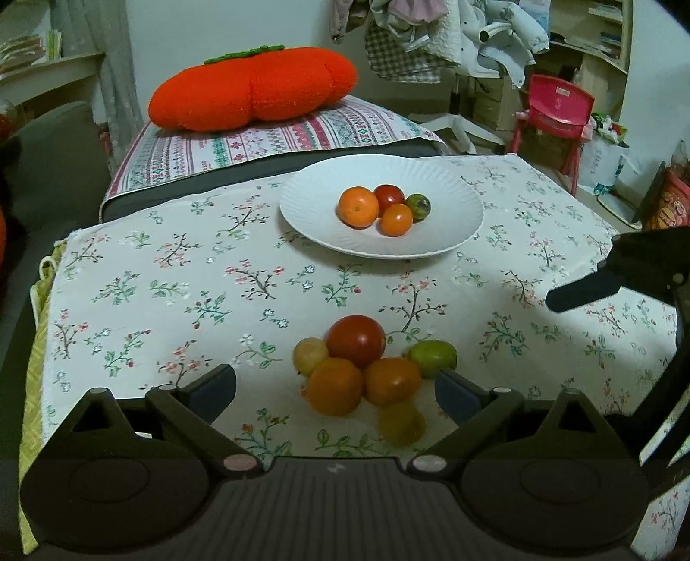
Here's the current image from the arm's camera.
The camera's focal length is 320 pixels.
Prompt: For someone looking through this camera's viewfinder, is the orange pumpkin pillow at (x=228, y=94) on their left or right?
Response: left

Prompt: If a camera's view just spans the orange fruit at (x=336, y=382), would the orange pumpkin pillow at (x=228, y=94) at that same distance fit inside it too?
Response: no

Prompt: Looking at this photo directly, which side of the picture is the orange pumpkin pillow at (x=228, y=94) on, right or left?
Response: left

